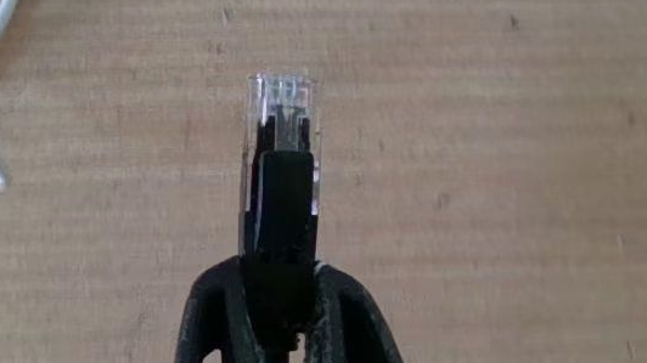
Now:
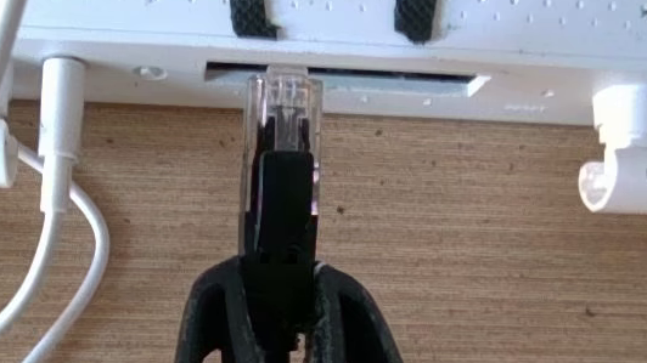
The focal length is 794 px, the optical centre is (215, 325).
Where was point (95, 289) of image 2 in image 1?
[9, 19]
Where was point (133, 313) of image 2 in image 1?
[50, 40]
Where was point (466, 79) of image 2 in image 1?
out of view
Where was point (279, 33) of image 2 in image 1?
out of view
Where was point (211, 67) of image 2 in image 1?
out of view
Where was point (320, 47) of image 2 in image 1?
out of view
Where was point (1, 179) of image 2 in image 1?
out of view
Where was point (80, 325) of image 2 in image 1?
out of view
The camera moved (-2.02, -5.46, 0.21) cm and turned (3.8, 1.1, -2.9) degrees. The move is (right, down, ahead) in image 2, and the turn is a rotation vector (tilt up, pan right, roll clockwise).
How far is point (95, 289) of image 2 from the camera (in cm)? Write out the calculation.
Match in image 1: (9, 19)
Lens distortion: small
Corrected for the turn = (9, 19) rotated by (-3.8, -1.1, 2.9) degrees = (12, 67)
Shift in y = 67 − 289 = -222 px
Pixels from centre = 67 − 325 = -258 px
Depth = (focal length × move down − pixels from centre × move ahead) / shift = (794 × (-5.46) − (-258) × 0.21) / (-222) = (-4335.24 − (-54.18)) / (-222) = -4281.06 / (-222) = 19.3 cm
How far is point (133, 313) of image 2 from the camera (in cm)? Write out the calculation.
Match in image 1: (50, 40)
Lens distortion: small
Corrected for the turn = (50, 40) rotated by (-3.8, -1.1, 2.9) degrees = (51, 89)
Shift in y = 89 − 313 = -224 px
Pixels from centre = 89 − 325 = -236 px
Depth = (focal length × move down − pixels from centre × move ahead) / shift = (794 × (-5.46) − (-236) × 0.21) / (-224) = (-4335.24 − (-49.56)) / (-224) = -4285.68 / (-224) = 19.1 cm
